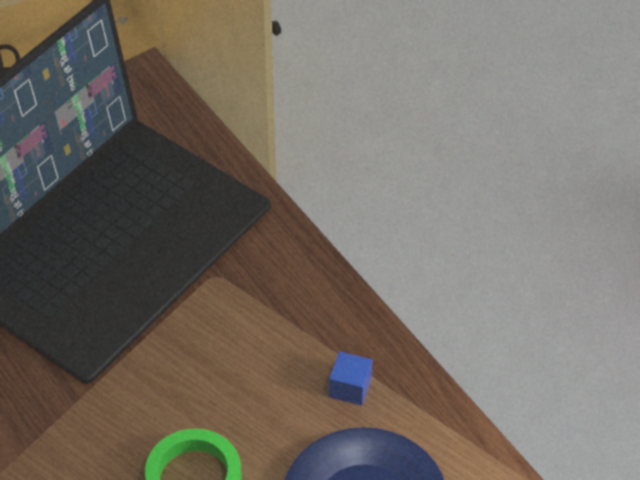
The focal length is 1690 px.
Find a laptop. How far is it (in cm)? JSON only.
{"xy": [99, 202], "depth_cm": 208.8}
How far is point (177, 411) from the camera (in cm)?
191.3
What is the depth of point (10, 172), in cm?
201.6
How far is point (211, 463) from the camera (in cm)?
187.1
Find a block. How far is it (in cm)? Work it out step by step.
Pixel: (350, 378)
Endpoints: (344, 400), (355, 356)
Span in the image = sqrt((355 - 344)^2 + (400 - 356)^2) = 45 px
True span: about 5.1 cm
Depth = focal length * true span / span in the image = 1690 * 5.1 / 45 = 191.5 cm
